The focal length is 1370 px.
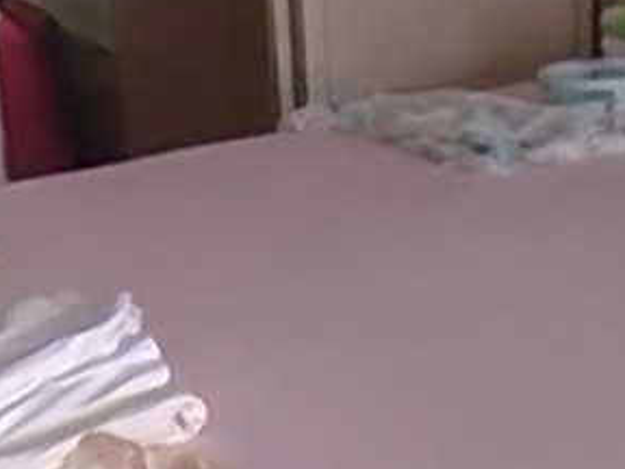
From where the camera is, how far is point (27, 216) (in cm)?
235.3

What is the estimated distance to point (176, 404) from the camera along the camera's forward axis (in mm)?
1052

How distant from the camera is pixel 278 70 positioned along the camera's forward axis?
8.367ft

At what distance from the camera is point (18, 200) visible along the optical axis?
2.347 metres

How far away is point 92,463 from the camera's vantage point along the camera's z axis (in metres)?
0.996

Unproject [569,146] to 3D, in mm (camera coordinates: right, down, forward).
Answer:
(344, -118, 1816)

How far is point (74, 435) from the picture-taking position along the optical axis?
3.313 feet

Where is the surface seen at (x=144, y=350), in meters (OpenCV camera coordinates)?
(-0.132, 0.092, 1.085)

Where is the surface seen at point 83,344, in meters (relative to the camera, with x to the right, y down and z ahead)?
(-0.175, 0.085, 1.063)

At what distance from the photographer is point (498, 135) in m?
1.847

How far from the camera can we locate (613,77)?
6.834 ft

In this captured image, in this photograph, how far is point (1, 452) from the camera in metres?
1.002

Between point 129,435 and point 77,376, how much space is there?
0.208 ft
